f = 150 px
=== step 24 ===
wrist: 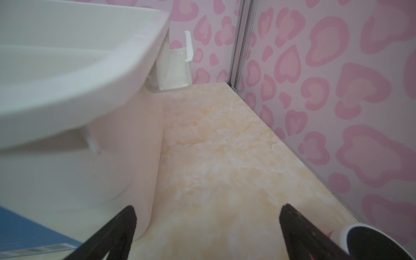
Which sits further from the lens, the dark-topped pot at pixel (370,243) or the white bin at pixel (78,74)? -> dark-topped pot
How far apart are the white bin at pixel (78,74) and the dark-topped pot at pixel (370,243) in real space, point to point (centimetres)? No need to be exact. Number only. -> 22
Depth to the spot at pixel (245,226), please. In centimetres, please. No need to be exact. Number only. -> 18
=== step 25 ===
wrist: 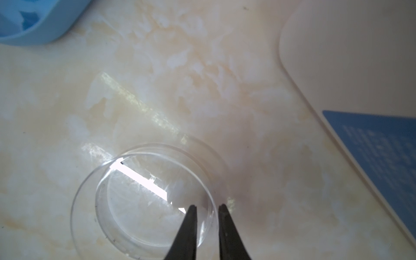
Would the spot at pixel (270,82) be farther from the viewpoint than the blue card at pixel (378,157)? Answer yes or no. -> yes
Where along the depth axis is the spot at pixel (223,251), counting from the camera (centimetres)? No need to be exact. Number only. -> 7
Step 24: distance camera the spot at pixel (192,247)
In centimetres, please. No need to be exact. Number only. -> 16
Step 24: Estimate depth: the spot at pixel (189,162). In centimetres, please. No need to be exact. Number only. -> 23
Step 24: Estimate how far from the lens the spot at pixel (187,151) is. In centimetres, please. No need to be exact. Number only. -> 25
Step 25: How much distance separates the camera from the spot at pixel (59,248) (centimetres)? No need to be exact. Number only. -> 11
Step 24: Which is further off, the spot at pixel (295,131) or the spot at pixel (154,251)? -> spot at pixel (295,131)
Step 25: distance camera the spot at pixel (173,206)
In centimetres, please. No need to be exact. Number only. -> 11
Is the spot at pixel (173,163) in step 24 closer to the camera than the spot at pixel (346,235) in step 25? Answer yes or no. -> no
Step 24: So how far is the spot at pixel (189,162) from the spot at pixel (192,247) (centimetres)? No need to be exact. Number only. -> 11
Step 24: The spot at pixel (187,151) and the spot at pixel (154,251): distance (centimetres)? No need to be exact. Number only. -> 13
